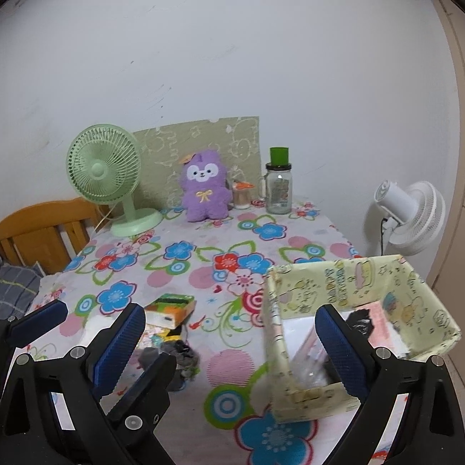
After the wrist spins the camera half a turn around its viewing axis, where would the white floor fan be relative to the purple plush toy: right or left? left
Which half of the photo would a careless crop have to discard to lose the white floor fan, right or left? right
